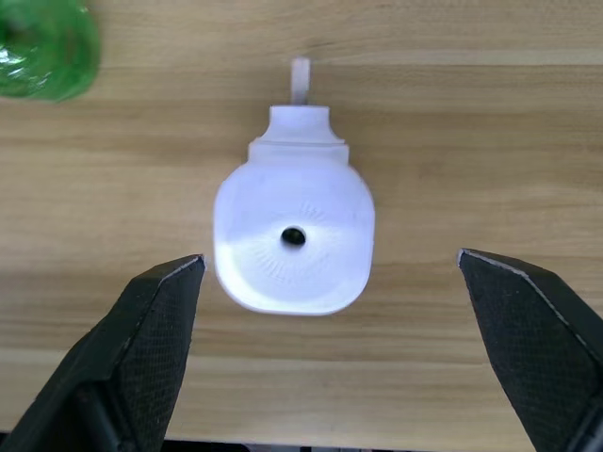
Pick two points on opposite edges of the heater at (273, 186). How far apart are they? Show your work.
Physical size ≈ 4.7 cm
Edges: (220, 186), (366, 186)
Size in the image = 366 - 220 = 146 px
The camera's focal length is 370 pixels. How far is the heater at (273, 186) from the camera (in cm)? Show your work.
Depth = focal length × physical size / size in the image = 370 × 4.7 / 146 = 11.9 cm
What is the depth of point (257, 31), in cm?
14.0
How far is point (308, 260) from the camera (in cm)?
11.3
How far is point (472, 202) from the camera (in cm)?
15.0
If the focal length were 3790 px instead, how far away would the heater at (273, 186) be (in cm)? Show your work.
Depth = focal length × physical size / size in the image = 3790 × 4.7 / 146 = 122.0 cm
